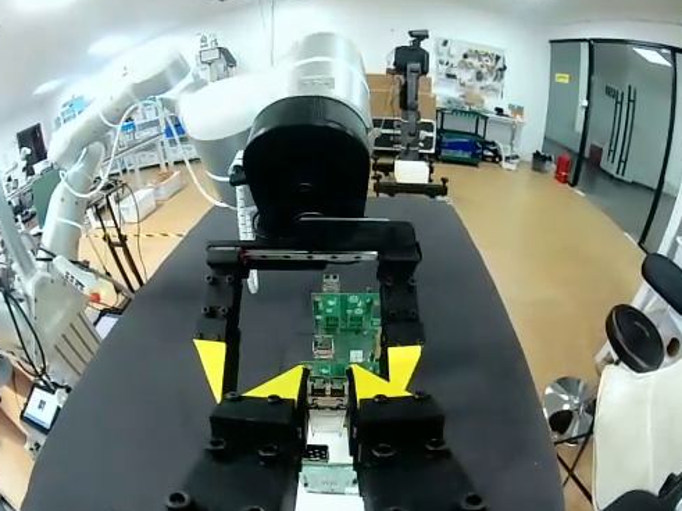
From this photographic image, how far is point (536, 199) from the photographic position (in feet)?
8.725

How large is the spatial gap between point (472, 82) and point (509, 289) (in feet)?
10.673

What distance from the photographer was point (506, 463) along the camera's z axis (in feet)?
0.733

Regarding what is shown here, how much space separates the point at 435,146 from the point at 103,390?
3.743 metres

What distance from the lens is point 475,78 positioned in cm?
324.0

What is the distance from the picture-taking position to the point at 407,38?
2.998 metres

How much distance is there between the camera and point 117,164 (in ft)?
13.495

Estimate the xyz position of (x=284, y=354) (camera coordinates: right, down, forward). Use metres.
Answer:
(-0.078, 0.135, 0.379)

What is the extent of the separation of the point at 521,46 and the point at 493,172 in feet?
7.202

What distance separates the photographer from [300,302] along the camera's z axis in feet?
1.532

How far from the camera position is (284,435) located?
0.070 metres

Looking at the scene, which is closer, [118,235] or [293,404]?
[293,404]

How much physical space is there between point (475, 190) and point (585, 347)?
2040mm

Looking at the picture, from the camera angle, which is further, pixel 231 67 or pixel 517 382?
pixel 231 67

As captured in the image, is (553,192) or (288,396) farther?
(553,192)

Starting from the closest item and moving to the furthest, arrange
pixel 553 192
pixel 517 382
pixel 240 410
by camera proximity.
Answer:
pixel 240 410, pixel 517 382, pixel 553 192

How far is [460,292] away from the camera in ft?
1.547

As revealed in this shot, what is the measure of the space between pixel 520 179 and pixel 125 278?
13.697 feet

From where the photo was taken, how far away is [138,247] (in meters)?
2.121

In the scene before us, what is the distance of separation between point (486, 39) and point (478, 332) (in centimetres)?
444.7

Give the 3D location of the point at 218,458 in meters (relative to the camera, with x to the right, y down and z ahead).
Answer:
(-0.033, 0.054, 0.059)

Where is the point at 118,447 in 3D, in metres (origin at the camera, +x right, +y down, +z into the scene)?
(-0.281, 0.241, 0.227)

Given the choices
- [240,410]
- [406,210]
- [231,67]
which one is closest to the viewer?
[240,410]
